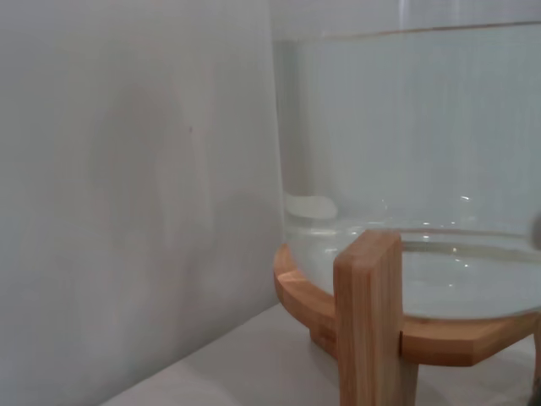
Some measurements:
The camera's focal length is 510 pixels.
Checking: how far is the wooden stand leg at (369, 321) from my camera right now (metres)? About 0.178 m from the camera.
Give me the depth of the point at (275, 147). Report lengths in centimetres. 43.4 cm or so.
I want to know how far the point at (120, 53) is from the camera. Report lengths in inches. The camera is 12.5 in from the point at (120, 53).
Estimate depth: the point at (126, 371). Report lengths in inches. The point at (126, 371) sits about 14.4 in away.
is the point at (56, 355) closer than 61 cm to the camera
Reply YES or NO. YES
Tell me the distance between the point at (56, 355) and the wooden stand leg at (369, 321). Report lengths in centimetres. Straight line: 23.2 cm.
